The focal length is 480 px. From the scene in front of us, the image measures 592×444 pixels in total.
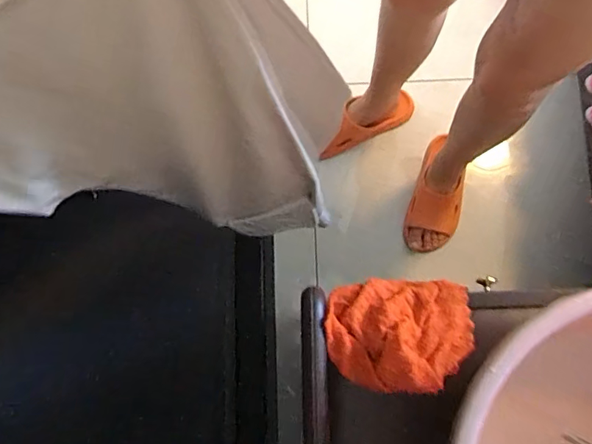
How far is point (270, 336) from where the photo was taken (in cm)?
101.5

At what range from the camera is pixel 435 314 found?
540 millimetres

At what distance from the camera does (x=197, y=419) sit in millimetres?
958

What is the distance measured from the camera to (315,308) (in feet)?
1.766

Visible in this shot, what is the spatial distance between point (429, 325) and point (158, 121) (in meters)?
0.357

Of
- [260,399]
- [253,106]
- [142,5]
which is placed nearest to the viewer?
[142,5]

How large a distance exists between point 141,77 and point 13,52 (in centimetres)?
9.1

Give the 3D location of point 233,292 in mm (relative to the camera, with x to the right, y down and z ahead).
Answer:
(-132, 151, 1043)

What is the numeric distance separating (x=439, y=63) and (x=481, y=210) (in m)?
0.454

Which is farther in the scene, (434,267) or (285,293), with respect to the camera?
(434,267)

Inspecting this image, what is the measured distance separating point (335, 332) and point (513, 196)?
35.58 inches

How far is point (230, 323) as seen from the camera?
1025 mm

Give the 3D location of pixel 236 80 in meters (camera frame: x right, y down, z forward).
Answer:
(-0.052, -0.124, 0.428)

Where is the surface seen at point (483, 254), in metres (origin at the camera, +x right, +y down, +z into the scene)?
(0.497, 0.085, 1.246)

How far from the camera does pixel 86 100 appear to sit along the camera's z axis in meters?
0.418

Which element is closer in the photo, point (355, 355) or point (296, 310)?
point (355, 355)

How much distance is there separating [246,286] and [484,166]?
745 mm

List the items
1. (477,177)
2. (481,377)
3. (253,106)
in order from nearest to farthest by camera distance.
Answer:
(481,377), (253,106), (477,177)

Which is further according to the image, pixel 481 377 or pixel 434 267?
pixel 434 267

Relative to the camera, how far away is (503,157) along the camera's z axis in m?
1.276

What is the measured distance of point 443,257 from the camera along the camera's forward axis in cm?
132.5

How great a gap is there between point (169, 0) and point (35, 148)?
7.78 inches

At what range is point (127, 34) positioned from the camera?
36.4cm
